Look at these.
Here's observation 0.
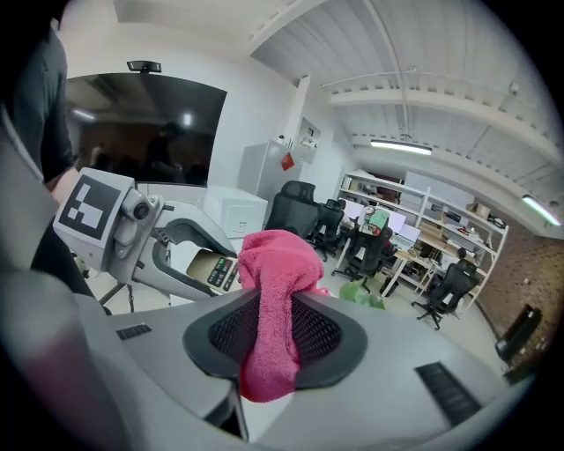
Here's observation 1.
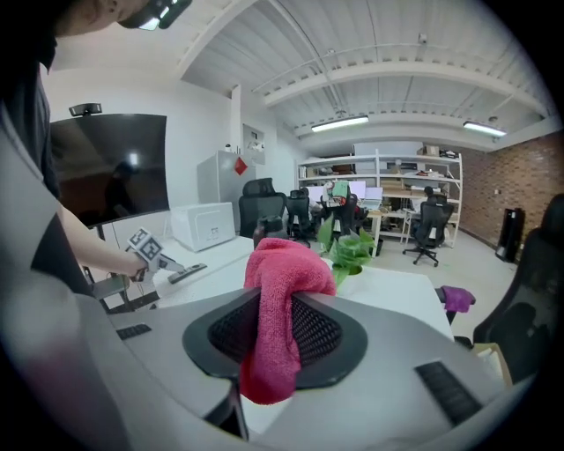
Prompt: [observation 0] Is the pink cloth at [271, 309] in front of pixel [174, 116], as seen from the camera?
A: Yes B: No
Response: A

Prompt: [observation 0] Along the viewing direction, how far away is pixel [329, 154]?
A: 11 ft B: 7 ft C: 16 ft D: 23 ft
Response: B

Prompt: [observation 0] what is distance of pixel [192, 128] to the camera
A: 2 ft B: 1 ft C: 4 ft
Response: A

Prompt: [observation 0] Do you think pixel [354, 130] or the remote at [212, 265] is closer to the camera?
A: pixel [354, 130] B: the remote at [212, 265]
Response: B

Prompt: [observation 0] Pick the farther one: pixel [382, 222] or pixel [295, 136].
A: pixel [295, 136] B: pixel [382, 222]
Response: A

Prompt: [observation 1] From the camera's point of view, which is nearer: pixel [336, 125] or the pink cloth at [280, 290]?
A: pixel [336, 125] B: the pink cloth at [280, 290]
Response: B

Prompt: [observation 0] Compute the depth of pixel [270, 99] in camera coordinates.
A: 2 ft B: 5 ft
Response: B

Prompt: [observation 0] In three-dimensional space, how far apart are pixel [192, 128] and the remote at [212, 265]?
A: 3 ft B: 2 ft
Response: A

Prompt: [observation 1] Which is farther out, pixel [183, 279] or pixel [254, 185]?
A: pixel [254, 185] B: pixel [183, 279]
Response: A

